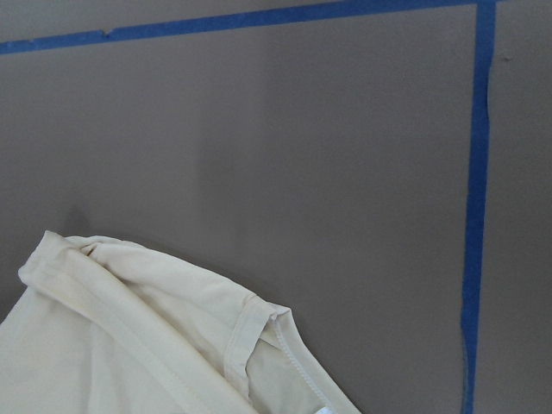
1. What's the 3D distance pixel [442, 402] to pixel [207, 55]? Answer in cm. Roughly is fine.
27 centimetres
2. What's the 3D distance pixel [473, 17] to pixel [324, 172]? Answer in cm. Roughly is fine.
12 centimetres
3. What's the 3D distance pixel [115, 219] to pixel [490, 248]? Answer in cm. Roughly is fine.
26 centimetres
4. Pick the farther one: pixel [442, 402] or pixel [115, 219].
pixel [115, 219]
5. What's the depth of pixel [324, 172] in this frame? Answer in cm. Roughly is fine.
26 centimetres
